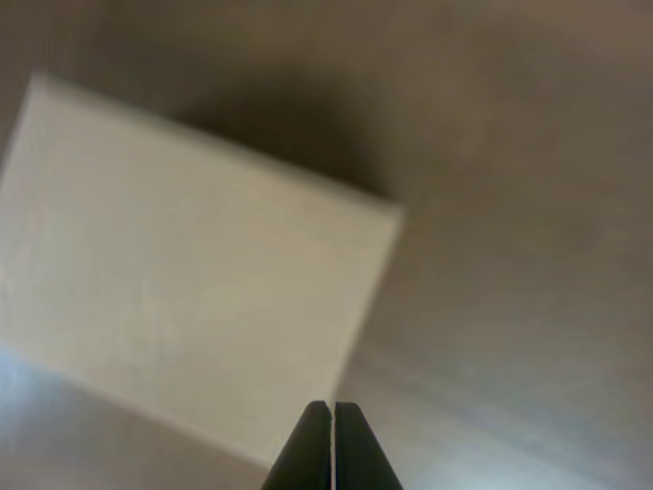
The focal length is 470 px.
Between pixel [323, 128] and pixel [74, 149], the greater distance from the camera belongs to pixel [323, 128].
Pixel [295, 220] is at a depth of 0.226m.
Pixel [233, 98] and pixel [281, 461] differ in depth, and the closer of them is pixel [281, 461].
